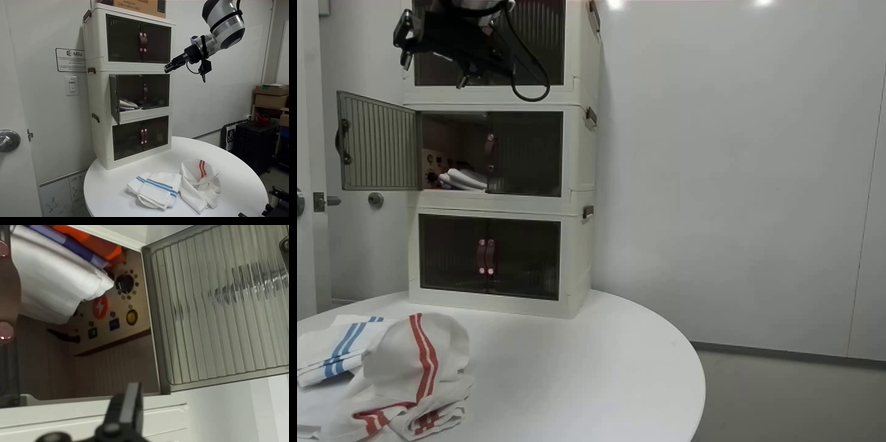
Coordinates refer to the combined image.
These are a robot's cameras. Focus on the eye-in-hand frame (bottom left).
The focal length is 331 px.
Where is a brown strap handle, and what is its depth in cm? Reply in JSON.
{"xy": [11, 291], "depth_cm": 28.7}
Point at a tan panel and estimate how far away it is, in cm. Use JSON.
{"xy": [109, 336], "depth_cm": 51.0}
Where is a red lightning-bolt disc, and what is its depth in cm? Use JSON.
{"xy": [100, 307], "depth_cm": 51.5}
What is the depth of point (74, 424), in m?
0.32
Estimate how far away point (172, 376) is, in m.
0.43
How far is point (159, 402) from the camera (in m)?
0.42
